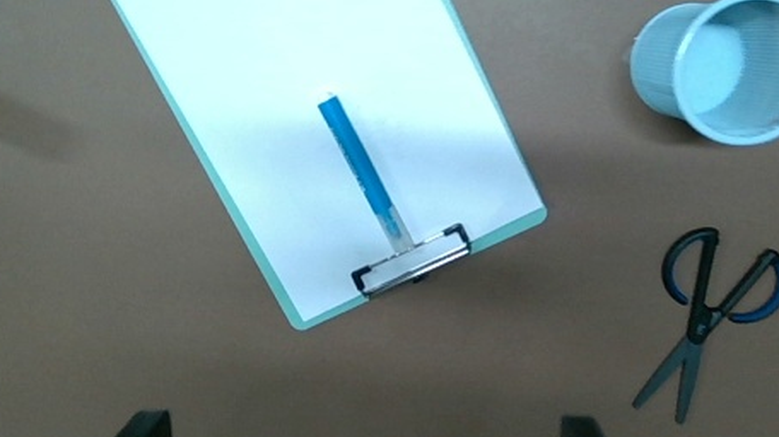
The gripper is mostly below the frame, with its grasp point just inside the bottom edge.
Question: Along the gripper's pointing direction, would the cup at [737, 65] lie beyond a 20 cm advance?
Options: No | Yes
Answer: Yes

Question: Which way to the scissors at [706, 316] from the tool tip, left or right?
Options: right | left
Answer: right

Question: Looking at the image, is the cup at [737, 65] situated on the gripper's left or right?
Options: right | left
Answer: right

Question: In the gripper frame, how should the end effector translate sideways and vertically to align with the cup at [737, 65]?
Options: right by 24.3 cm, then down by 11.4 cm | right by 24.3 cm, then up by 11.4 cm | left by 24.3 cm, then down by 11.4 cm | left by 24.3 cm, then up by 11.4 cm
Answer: right by 24.3 cm, then up by 11.4 cm

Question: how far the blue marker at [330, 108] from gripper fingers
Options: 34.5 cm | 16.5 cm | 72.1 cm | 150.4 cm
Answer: 34.5 cm

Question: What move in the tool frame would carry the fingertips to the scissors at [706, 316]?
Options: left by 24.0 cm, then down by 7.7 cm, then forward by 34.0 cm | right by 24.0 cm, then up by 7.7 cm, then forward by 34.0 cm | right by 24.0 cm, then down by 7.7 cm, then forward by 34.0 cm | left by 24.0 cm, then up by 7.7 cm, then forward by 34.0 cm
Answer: right by 24.0 cm, then down by 7.7 cm, then forward by 34.0 cm

